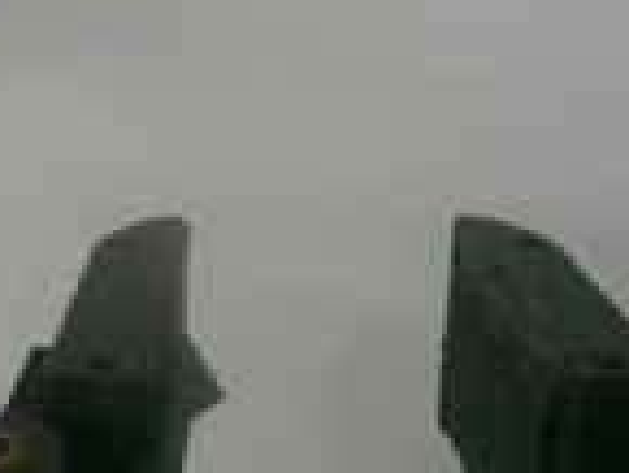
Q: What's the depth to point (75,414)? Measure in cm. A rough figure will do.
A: About 7 cm
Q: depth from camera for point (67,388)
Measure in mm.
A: About 72 mm
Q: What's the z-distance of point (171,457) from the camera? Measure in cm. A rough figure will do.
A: About 8 cm
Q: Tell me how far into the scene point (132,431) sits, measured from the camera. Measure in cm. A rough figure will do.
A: About 7 cm
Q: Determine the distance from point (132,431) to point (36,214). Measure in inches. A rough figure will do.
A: About 6 in
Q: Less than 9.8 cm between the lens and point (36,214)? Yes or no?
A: No
